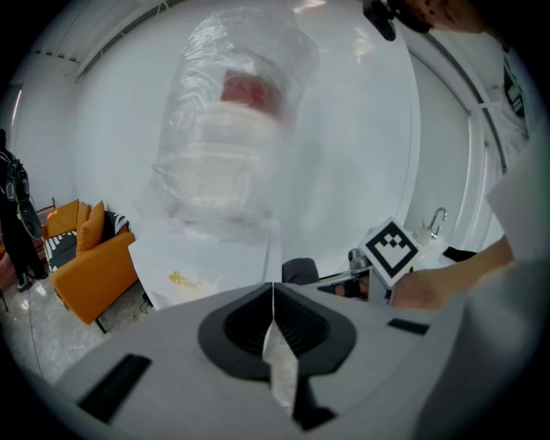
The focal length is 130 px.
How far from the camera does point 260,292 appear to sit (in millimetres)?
89

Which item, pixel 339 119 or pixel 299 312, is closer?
pixel 299 312

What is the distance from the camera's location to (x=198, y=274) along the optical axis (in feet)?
0.546

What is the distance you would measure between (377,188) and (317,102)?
19.85 inches

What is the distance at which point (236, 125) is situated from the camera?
0.145 m

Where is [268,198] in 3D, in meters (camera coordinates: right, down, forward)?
(-0.030, -0.096, 0.577)

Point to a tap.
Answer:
[434, 218]

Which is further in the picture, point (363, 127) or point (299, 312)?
point (363, 127)

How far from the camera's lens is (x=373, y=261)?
0.402ft

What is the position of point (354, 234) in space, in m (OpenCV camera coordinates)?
(0.427, 0.075, 0.633)

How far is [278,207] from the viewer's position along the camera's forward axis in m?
0.590

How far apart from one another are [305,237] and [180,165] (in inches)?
23.19

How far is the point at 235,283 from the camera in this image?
0.551 ft

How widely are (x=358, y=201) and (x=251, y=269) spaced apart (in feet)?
2.039

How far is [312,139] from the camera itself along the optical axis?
0.495 metres

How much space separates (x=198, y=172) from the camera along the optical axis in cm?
15.4

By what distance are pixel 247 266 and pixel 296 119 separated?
587mm

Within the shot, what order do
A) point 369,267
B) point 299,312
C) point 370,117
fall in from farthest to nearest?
1. point 370,117
2. point 369,267
3. point 299,312
